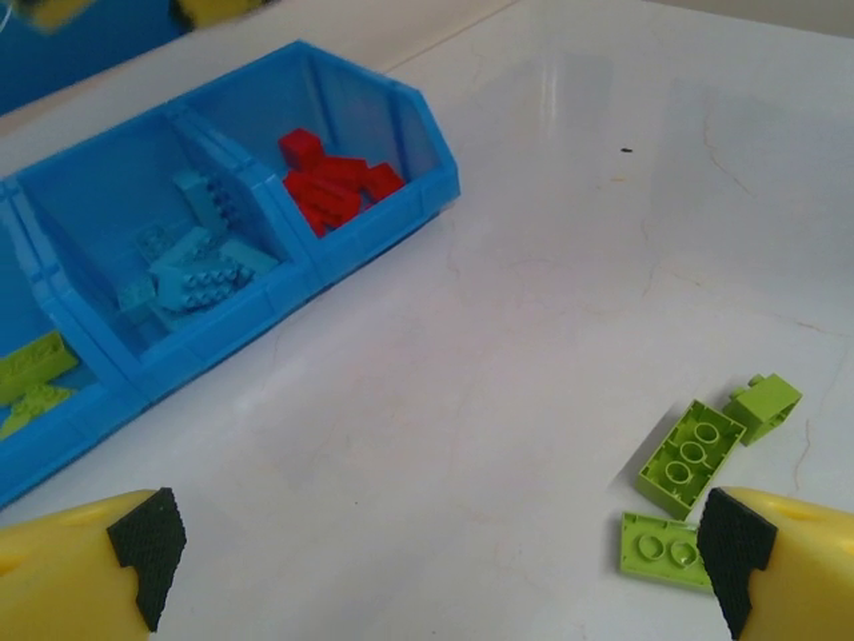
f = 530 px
Query: For alignment with the bin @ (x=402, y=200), what lateral step should the arm take?
A) left: 25 millimeters B) right: 25 millimeters
Result: A) left: 25 millimeters
Query: For alignment with the loose green legos, what lateral step should the arm take?
A) left: 150 millimeters B) right: 150 millimeters
Result: B) right: 150 millimeters
Query: How much does the wrist need to advance for the fingertips to be even with the bin?
A) 174 millimeters B) 762 millimeters C) 364 millimeters
Result: C) 364 millimeters
